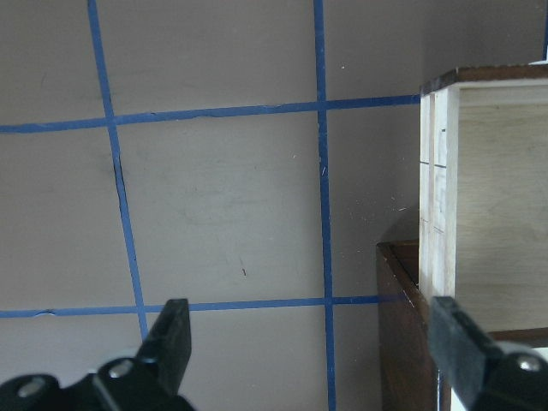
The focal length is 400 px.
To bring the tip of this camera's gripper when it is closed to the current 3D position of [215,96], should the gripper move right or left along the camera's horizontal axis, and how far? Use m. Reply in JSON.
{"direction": "left", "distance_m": 0.084}

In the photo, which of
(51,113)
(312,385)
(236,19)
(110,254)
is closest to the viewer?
(236,19)

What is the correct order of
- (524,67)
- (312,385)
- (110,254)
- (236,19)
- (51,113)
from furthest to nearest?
1. (312,385)
2. (110,254)
3. (51,113)
4. (236,19)
5. (524,67)

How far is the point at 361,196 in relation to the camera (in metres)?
0.463

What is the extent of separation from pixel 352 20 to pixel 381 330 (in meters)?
0.355

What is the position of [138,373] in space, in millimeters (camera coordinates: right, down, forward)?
(-34, 41, 97)

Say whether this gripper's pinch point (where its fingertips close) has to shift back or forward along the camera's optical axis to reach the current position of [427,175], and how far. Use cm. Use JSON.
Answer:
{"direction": "forward", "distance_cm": 16.7}

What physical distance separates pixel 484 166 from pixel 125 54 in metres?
0.377

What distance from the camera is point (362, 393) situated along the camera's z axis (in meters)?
0.525

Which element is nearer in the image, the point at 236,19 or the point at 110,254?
the point at 236,19

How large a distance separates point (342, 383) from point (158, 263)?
0.926ft

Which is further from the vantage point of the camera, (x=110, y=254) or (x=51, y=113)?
(x=110, y=254)

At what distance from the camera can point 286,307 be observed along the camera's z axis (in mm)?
499

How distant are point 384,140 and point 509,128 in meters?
0.141

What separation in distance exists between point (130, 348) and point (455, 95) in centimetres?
47.4

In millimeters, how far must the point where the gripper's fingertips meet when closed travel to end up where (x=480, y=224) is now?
242

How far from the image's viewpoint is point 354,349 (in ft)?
1.672

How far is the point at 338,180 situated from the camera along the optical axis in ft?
1.508

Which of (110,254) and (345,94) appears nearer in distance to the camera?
(345,94)

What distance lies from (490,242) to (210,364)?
1.216 ft

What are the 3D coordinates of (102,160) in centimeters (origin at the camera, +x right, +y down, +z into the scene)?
(-20.7, -5.1, 46.3)

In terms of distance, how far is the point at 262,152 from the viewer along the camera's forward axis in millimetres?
455

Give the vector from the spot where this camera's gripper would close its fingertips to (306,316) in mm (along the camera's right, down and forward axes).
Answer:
(20, 102, 342)

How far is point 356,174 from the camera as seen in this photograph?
457 millimetres

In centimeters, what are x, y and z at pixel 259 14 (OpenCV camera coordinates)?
(-2.2, -20.0, 42.0)

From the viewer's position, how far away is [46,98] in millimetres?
448

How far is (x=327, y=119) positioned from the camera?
1.457 ft
